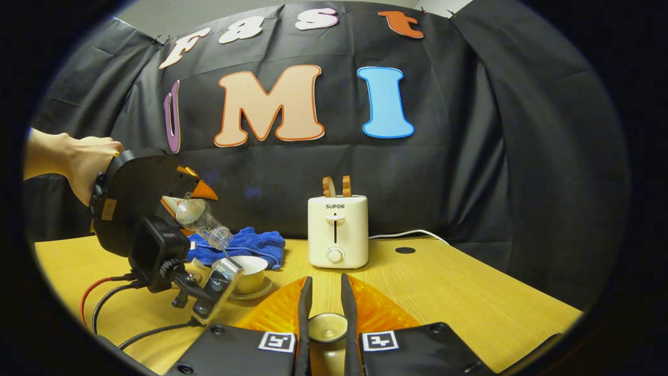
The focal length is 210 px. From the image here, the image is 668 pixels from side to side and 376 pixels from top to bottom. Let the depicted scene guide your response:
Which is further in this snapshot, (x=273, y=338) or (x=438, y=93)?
(x=438, y=93)

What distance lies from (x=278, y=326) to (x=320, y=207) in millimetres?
329

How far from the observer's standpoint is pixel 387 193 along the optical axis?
0.610 meters

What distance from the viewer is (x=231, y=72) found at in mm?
596

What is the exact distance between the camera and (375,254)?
497 mm

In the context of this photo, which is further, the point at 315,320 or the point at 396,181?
the point at 396,181

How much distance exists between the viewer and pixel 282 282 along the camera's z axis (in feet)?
1.085

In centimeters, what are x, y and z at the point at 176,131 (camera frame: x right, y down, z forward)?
(-57.1, -23.6, 54.7)

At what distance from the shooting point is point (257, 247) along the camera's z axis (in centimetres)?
41.4

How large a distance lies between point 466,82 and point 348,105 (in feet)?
1.583

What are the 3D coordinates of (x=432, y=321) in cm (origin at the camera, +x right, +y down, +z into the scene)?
(12.5, 19.0, 18.1)

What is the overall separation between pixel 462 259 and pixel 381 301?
0.404 metres

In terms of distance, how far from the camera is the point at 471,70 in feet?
1.761

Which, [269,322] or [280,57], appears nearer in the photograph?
[269,322]

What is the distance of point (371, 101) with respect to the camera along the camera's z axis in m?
0.601

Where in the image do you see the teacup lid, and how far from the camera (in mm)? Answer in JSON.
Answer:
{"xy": [328, 326], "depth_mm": 94}

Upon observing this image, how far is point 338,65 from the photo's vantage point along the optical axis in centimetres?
60.0

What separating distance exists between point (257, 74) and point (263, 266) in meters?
0.706
